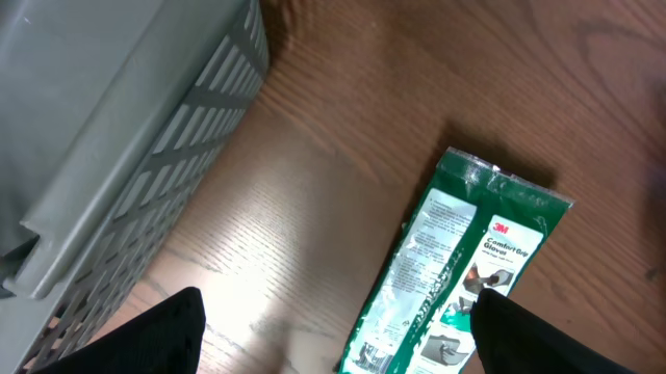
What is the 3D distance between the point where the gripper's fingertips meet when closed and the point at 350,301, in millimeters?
314

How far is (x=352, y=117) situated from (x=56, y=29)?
32.1 centimetres

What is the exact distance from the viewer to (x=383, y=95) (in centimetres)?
36.0

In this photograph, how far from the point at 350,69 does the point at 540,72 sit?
20.4 cm

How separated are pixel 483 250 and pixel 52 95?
19.01 inches

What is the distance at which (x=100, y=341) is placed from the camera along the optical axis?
2.56 inches

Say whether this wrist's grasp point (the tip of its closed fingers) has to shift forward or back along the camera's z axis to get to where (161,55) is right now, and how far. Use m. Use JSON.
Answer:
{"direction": "forward", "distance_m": 0.041}

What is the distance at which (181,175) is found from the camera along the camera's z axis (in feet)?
0.810

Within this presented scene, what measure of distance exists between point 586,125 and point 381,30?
0.247 metres

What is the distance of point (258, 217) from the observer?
37.7cm

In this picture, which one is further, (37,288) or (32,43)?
(32,43)

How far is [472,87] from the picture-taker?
35.9 cm

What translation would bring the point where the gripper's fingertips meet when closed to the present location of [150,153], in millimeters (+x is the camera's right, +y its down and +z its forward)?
(-86, -50, 62)

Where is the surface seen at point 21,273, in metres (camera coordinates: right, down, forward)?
(-0.134, 0.037, 0.142)

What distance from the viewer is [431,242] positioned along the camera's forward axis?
351 mm

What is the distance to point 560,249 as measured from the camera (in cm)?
38.6

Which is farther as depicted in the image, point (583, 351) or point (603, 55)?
point (603, 55)

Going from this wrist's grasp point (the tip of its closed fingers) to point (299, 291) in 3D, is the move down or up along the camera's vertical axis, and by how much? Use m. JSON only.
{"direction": "down", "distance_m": 0.086}

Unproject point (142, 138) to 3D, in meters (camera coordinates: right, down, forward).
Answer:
(-0.081, -0.020, 0.140)

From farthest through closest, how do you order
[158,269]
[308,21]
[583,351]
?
[158,269] > [308,21] > [583,351]

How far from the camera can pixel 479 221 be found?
0.343 meters

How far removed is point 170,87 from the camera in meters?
0.139

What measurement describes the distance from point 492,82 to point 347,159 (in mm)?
176

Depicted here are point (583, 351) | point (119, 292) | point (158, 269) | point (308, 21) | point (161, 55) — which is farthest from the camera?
point (158, 269)

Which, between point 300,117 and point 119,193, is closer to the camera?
point 119,193

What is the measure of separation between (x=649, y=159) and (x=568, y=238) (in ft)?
0.402

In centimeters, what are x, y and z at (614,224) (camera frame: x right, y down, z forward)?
(31.9, 4.3, 38.3)
